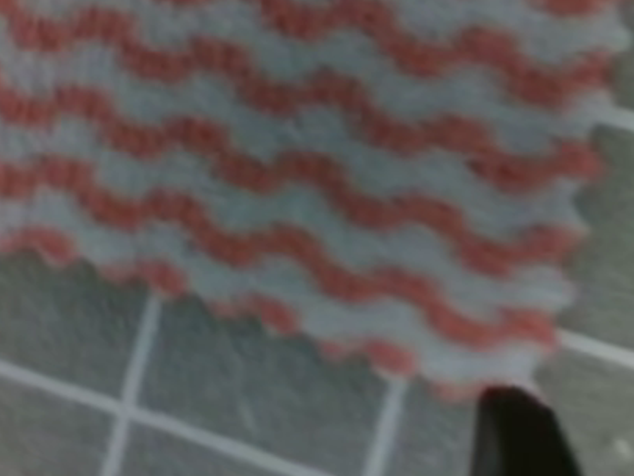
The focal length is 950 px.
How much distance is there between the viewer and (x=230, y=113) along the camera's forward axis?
0.176m

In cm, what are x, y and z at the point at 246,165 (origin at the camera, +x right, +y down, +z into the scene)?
(-1.3, -1.4, 17.6)

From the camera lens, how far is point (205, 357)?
17.8 centimetres

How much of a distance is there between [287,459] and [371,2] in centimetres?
8.5

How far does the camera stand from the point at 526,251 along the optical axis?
17.3 cm

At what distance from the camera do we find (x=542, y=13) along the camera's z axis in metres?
0.171

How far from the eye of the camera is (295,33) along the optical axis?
174 mm

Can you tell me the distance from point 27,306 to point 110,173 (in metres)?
0.031

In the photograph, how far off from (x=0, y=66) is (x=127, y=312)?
5.3 cm

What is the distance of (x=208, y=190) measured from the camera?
177mm

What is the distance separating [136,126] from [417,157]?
0.052m

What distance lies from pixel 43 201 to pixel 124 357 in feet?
0.111

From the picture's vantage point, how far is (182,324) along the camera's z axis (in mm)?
178

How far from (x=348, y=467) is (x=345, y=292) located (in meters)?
0.032

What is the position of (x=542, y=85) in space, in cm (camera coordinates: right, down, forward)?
(3.9, -2.7, 17.1)

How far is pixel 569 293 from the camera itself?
173 mm

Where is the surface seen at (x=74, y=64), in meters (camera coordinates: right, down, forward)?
(-0.046, -0.033, 0.177)

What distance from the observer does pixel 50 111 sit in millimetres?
178
